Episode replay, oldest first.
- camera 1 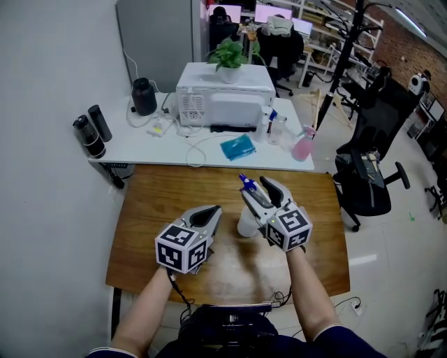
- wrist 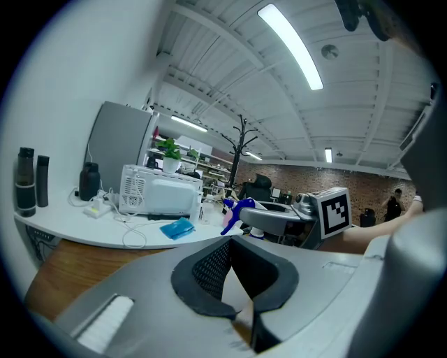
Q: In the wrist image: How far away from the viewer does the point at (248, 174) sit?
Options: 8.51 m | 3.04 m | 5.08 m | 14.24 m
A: 5.08 m
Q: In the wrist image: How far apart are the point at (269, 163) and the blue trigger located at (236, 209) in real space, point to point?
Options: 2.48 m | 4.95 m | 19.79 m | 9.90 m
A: 4.95 m
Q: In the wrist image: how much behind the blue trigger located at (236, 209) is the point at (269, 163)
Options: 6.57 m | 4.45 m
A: 4.45 m
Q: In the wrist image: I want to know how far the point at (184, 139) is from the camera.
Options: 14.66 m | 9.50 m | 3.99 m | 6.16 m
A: 3.99 m
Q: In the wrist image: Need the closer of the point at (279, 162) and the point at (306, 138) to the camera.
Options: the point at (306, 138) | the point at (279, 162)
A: the point at (306, 138)
